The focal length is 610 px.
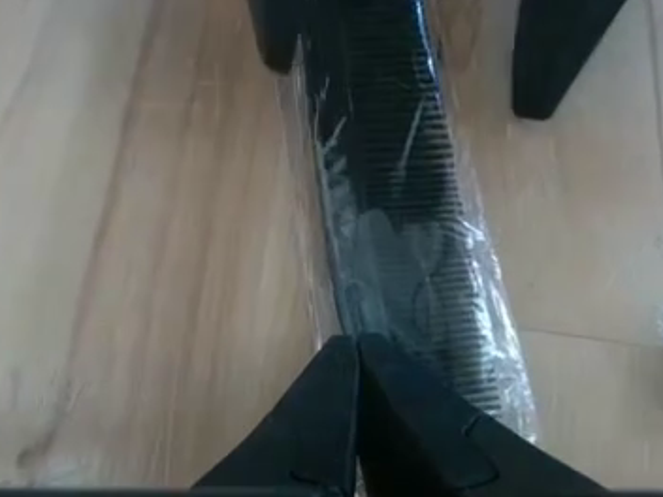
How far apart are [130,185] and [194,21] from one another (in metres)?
0.037

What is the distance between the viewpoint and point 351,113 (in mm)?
117

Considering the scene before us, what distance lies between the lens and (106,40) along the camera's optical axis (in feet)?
0.381

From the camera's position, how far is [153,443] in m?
0.098

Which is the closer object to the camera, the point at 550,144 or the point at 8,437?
the point at 8,437

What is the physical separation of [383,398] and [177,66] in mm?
75

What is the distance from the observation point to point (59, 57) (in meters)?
0.114

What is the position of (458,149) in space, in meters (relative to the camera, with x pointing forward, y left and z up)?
(0.119, -0.024, 0.019)

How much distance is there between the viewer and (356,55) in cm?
12.1

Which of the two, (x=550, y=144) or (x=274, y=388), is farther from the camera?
(x=550, y=144)

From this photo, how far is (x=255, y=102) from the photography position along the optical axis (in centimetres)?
11.6

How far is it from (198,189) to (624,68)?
0.094m

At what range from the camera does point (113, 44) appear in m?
0.116

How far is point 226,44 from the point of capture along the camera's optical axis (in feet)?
0.393

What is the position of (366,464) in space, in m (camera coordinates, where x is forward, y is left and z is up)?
(0.088, -0.005, -0.031)

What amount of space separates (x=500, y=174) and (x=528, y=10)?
0.034m

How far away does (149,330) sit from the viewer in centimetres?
10.3

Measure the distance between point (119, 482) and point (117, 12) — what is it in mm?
88

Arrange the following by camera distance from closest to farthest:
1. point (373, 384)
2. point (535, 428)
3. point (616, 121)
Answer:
point (373, 384), point (535, 428), point (616, 121)

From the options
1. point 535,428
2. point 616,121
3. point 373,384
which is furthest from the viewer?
point 616,121

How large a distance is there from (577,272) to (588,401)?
0.024m

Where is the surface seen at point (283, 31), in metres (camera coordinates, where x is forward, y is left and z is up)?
(0.116, 0.009, 0.042)
